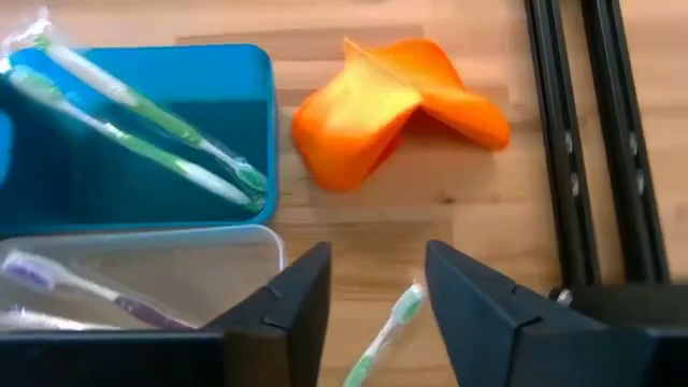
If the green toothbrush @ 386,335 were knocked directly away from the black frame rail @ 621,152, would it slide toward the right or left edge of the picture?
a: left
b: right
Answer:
a
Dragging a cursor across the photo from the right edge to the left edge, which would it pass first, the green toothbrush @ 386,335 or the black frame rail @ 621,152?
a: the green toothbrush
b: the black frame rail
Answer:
b
